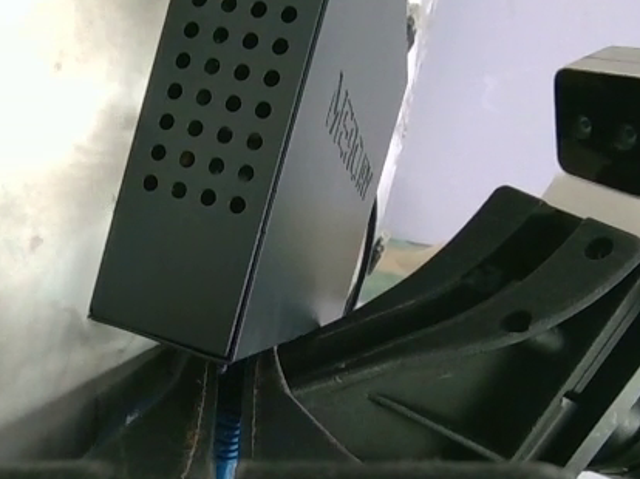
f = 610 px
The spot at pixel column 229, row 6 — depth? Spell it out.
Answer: Ninety-six millimetres
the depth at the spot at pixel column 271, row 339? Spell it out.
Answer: One hundred twelve millimetres
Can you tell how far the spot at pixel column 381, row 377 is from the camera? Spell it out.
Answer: One hundred seventy-one millimetres
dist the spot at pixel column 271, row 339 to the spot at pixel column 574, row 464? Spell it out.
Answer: One hundred twenty-eight millimetres
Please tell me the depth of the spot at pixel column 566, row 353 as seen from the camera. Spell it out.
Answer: One hundred eighty-two millimetres
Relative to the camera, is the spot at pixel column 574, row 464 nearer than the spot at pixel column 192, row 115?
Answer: Nope
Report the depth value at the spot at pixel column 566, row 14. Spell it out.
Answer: Six hundred sixty-six millimetres
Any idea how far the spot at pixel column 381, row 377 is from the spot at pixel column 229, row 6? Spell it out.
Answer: One hundred eleven millimetres
